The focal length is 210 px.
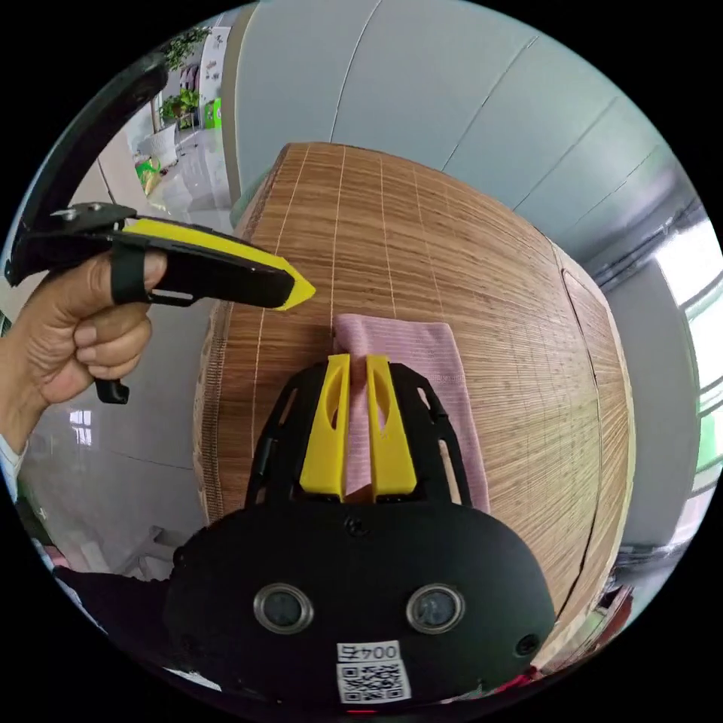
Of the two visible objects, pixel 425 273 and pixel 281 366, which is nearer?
pixel 281 366

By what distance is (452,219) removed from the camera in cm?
32.7

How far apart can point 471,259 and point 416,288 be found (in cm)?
15.7

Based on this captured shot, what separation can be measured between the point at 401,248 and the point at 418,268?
0.130 ft

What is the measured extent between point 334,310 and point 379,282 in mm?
72

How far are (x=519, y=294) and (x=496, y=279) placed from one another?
68 millimetres

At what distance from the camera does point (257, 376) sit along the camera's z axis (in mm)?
179

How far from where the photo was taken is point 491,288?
1.017ft

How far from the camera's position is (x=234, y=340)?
7.12 inches

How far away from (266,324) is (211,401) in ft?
0.296

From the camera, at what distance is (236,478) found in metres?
0.150

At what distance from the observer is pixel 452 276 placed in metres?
0.287

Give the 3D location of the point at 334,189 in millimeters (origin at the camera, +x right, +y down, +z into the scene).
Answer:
(-48, -286, 266)

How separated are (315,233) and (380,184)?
189mm

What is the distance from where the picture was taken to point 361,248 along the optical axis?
0.825 ft

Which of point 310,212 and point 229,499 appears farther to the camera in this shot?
point 310,212

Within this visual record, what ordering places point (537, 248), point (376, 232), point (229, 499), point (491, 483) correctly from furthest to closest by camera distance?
point (537, 248), point (376, 232), point (491, 483), point (229, 499)

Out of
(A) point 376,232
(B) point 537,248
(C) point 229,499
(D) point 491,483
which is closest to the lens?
(C) point 229,499

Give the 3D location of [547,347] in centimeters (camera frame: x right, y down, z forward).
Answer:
(37.2, -4.0, 32.7)

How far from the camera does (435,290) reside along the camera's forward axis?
26.9cm

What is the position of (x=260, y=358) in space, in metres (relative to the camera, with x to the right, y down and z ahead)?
(-0.097, -0.008, 0.184)

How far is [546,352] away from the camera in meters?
0.320

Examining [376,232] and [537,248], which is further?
[537,248]
